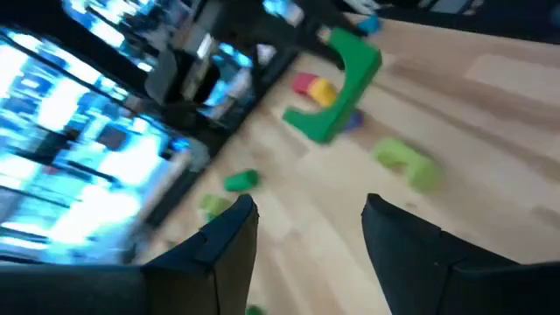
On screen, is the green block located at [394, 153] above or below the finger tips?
above
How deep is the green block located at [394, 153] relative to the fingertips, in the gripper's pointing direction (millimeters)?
roughly 179 mm
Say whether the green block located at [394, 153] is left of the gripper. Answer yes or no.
no
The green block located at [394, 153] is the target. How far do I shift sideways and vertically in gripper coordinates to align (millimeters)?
104 mm to the right, then 37 mm down
